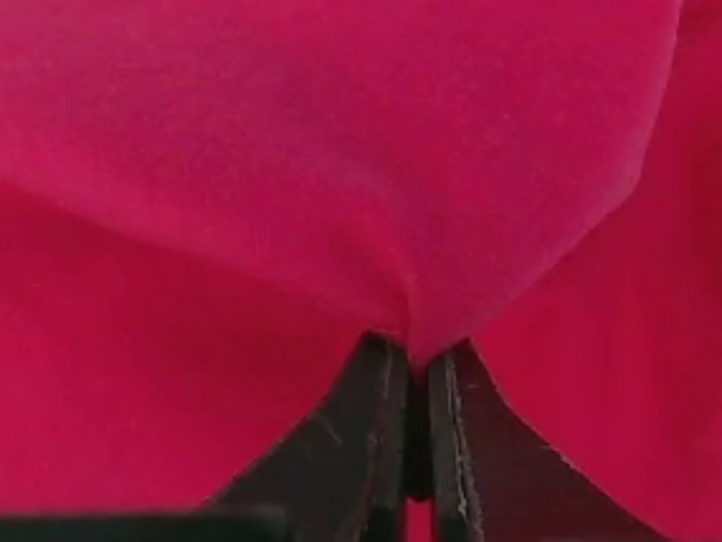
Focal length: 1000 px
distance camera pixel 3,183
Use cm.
Roughly 21.7 centimetres.
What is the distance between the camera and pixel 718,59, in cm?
The camera is 20.7 centimetres from pixel 718,59.
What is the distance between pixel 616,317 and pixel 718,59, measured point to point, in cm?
~6.0 centimetres
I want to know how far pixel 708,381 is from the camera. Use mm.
213 millimetres.
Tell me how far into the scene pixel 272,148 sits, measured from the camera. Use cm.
Approximately 17.7 centimetres.
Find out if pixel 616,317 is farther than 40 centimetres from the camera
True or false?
False.
